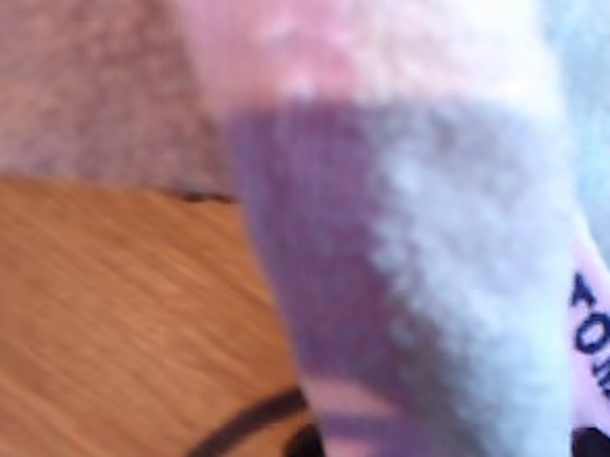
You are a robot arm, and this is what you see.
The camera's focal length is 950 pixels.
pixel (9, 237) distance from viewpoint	6.4 inches.
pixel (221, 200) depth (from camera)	6.3 inches.
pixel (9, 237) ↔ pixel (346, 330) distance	3.0 inches.
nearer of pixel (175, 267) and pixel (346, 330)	Pixel (346, 330).
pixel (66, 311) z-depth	6.4 inches.
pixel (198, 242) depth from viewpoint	6.3 inches.
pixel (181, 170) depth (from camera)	6.2 inches.
